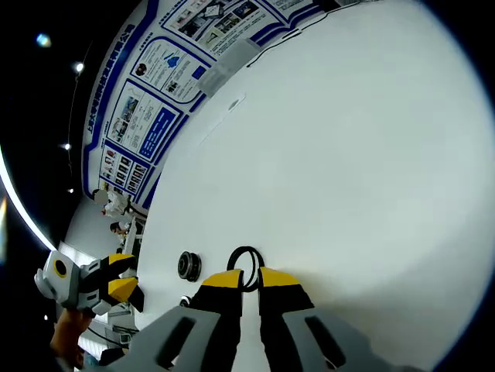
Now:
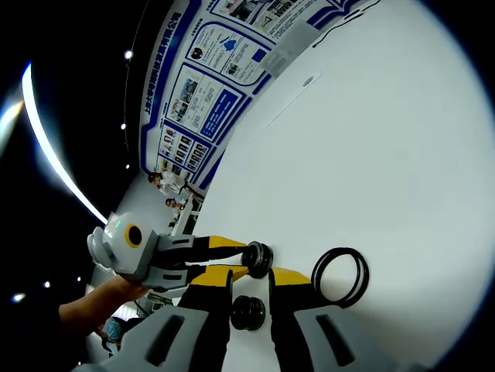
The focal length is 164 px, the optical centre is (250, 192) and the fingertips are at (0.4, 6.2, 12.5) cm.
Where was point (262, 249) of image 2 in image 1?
[191, 257]
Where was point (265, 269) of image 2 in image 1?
[196, 273]
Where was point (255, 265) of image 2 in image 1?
[187, 271]
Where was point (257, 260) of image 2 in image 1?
[188, 266]
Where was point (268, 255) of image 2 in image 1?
[197, 261]
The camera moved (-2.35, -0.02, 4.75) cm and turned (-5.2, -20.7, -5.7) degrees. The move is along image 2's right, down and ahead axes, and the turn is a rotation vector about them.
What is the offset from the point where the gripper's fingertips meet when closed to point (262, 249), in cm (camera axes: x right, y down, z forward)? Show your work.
In image 1: (191, 257)
Lens distortion: too large to triangulate
Depth ≈ 17.3 cm
Right of the camera ≈ 1.3 cm
Down from the camera ≈ 6.3 cm
Offset = (right, down, depth) - fingertips = (1.3, 6.3, 17.3) - (0.4, 6.2, 12.5) = (0.9, 0.1, 4.8) cm
Between the fingers? no
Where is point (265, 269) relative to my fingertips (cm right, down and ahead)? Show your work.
In image 1: (196, 273)
Lens distortion: too large to triangulate
Depth ≈ 16.7 cm
Right of the camera ≈ 1.7 cm
Down from the camera ≈ 8.5 cm
Offset = (right, down, depth) - fingertips = (1.7, 8.5, 16.7) - (0.4, 6.2, 12.5) = (1.3, 2.3, 4.2) cm
Between the fingers? no
